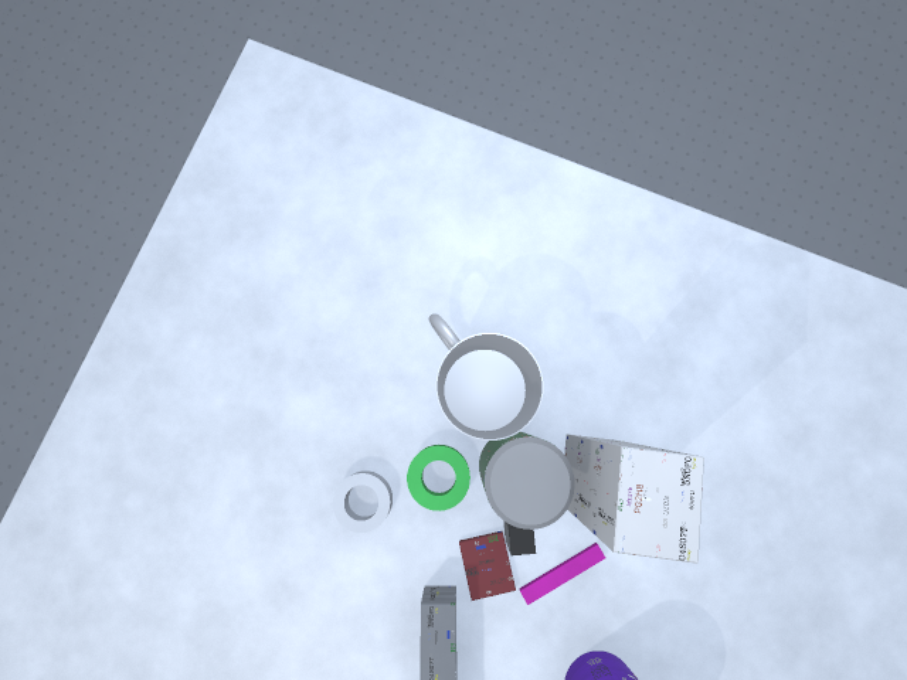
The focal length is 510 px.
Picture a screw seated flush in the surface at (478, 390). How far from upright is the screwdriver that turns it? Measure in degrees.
Approximately 0°.

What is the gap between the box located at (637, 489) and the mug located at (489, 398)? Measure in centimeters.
Approximately 4.5 centimeters.

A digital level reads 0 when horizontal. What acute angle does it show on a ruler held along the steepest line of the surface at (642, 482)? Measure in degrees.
Approximately 0°.

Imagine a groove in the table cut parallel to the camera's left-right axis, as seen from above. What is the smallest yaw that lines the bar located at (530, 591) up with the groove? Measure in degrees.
Approximately 30°.

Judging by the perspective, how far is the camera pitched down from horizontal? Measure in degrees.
Approximately 82°.

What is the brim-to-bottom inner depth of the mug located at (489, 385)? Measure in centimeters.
Approximately 8.2 centimeters.

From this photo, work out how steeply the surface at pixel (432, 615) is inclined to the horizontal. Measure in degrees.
Approximately 0°.

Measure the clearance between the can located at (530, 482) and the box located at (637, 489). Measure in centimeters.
Approximately 1.5 centimeters.

